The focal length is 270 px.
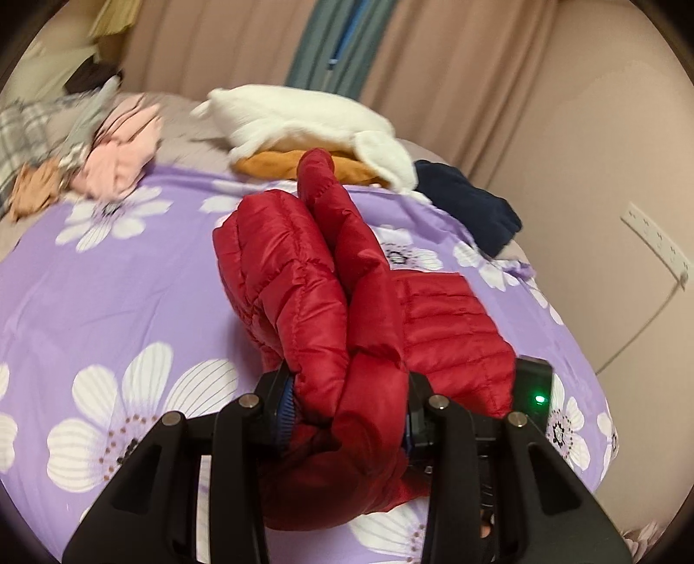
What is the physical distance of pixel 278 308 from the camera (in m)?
0.11

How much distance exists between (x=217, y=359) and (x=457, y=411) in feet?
0.88

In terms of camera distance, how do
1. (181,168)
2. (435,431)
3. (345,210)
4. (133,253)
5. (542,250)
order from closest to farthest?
(435,431), (345,210), (133,253), (181,168), (542,250)

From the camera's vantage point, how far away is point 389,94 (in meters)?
1.15

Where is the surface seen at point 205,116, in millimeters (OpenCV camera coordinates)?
(-351, -421, 500)

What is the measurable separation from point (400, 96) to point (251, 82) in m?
0.77

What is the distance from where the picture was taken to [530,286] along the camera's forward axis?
0.63 meters

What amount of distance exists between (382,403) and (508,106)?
1.88 metres

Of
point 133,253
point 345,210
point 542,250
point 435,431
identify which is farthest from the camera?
point 542,250

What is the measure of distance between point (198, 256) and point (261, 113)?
362 mm

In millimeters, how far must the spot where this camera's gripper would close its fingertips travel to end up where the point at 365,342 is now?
40

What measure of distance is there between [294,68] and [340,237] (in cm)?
139.7

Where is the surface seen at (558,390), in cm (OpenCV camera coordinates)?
(39.7, 19.7, 35.3)

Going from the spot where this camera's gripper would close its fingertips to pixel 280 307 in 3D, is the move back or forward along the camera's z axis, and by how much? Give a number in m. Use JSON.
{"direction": "back", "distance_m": 0.025}

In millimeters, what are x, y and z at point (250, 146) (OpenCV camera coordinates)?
(-207, -298, 496)

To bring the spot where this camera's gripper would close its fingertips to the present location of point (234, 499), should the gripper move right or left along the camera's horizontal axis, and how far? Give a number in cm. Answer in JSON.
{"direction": "left", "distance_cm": 2.5}

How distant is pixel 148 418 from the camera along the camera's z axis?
183mm

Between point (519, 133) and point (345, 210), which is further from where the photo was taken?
point (519, 133)

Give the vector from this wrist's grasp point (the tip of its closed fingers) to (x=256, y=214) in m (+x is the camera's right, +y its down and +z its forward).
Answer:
(-0.048, -0.072, 0.003)

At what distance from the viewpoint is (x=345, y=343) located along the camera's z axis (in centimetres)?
9.8

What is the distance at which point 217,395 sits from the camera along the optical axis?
0.23 metres

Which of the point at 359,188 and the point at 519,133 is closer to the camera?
the point at 359,188

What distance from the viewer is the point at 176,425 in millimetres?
61

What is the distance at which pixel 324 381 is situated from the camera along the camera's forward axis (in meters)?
0.09

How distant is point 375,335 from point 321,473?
51mm

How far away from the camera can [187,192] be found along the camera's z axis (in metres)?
0.52
